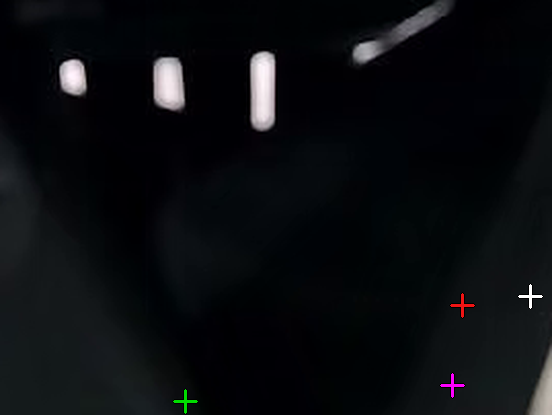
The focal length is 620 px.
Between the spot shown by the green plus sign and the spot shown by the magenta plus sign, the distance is 0.031 meters.
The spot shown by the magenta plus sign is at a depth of 0.076 meters.
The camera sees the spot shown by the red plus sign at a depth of 0.074 meters.
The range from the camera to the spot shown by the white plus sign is 0.077 meters.
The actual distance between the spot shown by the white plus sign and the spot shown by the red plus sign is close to 0.009 meters.
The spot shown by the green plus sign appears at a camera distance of 0.065 meters.
